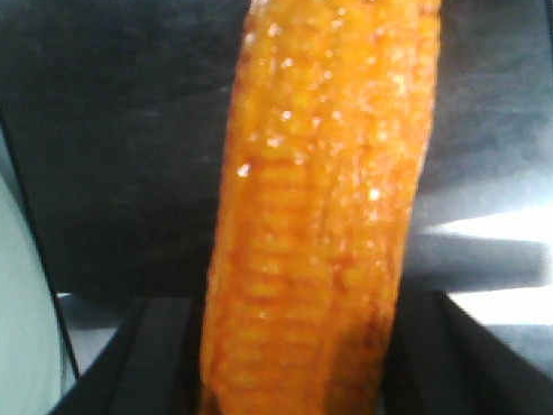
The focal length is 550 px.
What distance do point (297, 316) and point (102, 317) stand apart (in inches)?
3.16

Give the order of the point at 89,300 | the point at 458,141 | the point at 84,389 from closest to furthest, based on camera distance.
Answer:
the point at 84,389 < the point at 458,141 < the point at 89,300

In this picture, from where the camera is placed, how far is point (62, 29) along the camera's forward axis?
0.447ft

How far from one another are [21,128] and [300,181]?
0.09 m

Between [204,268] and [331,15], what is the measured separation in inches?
3.06

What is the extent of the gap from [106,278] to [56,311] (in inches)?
0.70

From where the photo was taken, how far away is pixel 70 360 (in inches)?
6.14

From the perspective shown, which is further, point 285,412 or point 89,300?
point 89,300

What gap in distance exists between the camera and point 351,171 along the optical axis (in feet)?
0.30

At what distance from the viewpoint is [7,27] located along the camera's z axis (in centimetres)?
13.8

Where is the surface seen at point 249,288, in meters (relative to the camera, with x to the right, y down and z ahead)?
(-0.004, 0.013, 0.091)

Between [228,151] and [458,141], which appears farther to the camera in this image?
[458,141]

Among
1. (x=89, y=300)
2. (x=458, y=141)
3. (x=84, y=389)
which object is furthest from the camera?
(x=89, y=300)

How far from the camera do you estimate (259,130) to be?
0.297 ft

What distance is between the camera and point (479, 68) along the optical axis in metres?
0.12

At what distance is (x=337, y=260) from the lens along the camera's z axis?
91 millimetres

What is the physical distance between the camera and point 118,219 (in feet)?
0.47

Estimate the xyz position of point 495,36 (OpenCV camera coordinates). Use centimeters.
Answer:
(4.8, -3.8, 12.1)

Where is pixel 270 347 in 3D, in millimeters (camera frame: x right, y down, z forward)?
(-1, 22, 90)

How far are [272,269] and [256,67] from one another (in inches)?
1.32

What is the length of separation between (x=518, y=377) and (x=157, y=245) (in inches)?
3.74

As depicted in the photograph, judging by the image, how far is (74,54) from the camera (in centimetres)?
13.7

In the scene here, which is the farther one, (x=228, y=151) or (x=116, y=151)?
(x=116, y=151)
